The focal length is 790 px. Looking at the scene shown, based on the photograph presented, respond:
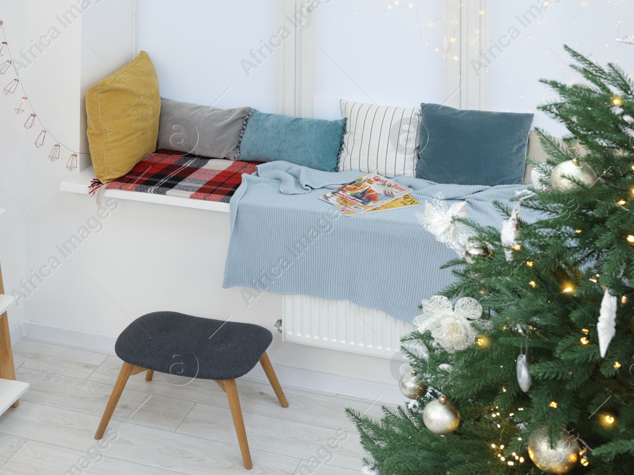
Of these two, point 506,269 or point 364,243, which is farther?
point 364,243

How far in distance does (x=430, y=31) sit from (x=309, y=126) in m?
0.54

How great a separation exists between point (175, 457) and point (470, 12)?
1799mm

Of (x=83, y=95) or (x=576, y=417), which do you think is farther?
(x=83, y=95)

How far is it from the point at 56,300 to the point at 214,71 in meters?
1.11

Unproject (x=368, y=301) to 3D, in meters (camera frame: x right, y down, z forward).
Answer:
(0.17, 0.21, 2.57)

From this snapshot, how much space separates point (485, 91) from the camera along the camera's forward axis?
280 centimetres

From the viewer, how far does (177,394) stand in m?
2.86

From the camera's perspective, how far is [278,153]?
2.89 metres

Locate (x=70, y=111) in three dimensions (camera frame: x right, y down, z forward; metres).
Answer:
(-0.90, -0.46, 2.86)

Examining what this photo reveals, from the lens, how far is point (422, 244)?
245 centimetres

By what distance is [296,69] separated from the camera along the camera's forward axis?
2941 millimetres

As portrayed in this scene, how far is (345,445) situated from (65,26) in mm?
1760

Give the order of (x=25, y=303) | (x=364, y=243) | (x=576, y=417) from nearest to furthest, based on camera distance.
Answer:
(x=576, y=417) < (x=364, y=243) < (x=25, y=303)

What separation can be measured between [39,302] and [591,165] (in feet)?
8.53

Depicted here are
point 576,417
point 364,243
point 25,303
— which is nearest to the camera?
point 576,417

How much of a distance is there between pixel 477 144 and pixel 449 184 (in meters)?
0.16

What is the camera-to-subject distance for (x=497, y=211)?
2459 mm

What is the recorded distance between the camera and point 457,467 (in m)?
1.09

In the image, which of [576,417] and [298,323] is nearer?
[576,417]

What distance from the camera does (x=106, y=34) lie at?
113 inches

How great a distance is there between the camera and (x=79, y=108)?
283 cm

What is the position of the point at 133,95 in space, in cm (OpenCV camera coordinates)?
(-66, -51, 280)
